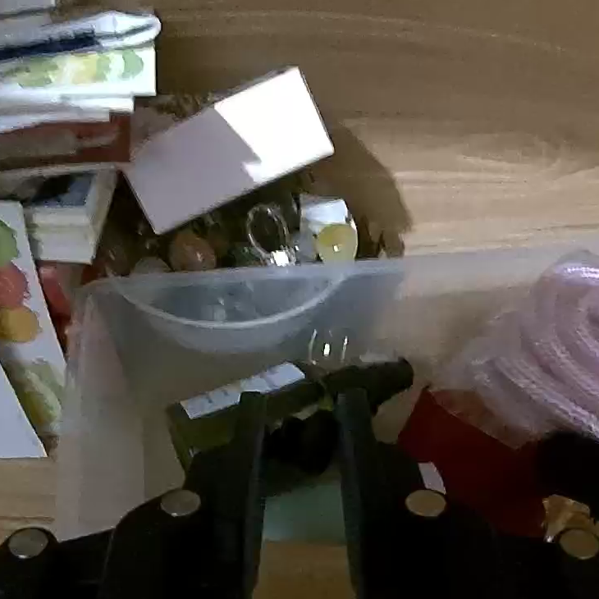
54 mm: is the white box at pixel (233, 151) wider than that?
No.
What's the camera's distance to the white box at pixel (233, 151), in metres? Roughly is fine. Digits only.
0.17
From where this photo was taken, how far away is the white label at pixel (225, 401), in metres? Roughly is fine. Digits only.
0.16
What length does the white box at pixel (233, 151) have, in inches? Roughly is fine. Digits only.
3
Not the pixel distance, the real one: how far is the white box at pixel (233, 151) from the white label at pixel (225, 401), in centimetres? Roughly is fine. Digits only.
9
